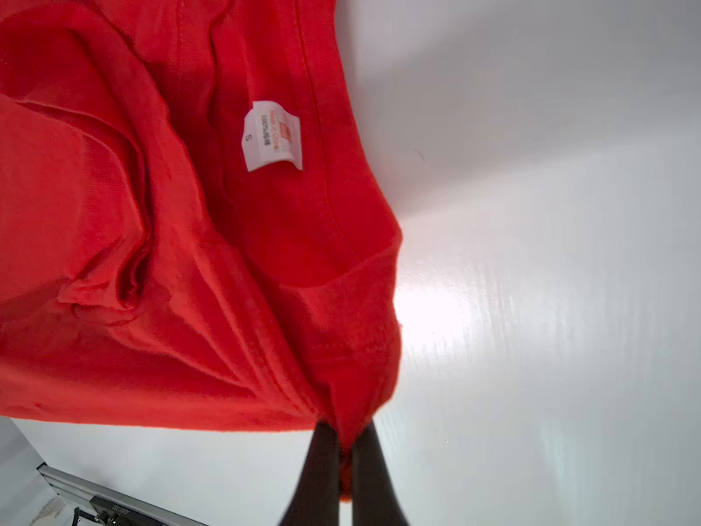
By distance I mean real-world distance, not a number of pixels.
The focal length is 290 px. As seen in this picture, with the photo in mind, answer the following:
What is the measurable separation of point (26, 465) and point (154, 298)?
2.758ft

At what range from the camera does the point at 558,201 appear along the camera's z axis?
11.7 centimetres

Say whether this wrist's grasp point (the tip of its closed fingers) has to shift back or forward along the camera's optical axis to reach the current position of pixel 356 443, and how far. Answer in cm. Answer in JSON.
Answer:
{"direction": "back", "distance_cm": 1.8}

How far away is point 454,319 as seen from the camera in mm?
150

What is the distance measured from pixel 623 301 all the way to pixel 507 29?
0.108 meters

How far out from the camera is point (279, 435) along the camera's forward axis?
0.791 feet

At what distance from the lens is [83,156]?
16.9cm

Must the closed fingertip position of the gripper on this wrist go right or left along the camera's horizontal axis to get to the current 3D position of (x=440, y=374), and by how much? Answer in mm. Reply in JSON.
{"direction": "right", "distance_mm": 53}

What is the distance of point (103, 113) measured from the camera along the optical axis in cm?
14.2

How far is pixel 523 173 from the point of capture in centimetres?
11.6

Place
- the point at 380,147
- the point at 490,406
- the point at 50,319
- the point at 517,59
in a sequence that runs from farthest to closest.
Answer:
1. the point at 50,319
2. the point at 490,406
3. the point at 380,147
4. the point at 517,59

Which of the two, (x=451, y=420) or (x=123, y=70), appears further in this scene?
(x=451, y=420)

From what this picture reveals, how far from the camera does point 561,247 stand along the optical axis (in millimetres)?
123

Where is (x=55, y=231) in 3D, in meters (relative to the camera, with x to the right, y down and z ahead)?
(-0.206, -0.021, 0.198)

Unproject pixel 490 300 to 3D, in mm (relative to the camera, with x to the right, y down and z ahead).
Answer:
(65, 16, 141)

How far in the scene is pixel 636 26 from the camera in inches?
3.63

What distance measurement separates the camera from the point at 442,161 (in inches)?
4.86

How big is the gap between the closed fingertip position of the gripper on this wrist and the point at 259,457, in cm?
22.0

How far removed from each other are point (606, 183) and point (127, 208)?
0.753ft

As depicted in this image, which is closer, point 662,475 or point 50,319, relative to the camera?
point 662,475

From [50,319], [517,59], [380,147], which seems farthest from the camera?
[50,319]

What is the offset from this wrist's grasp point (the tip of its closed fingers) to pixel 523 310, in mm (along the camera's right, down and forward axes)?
(81, -29, 42)

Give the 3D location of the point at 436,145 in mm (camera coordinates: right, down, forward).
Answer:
(35, -45, 122)

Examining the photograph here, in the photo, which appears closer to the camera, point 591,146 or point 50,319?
point 591,146

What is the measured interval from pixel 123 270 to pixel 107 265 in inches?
0.77

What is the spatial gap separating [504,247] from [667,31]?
76 millimetres

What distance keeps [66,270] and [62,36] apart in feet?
0.454
